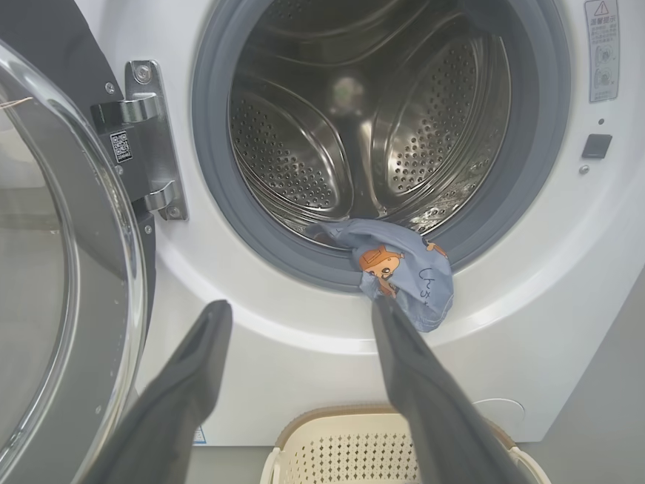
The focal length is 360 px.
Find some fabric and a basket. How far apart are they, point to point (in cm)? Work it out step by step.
Fabric: at (402, 262), depth ~ 39.6 cm
Basket: at (339, 466), depth ~ 52.4 cm
Difference in the image plane ~ 29.9 cm
Depth difference = 52.4 - 39.6 = 12.8 cm
Total distance = sqrt(difference in the image plane**2 + depth difference**2) = sqrt(29.9**2 + 12.8**2) = 32.5 cm
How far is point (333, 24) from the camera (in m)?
0.574
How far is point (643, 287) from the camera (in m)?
0.944
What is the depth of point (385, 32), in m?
0.580
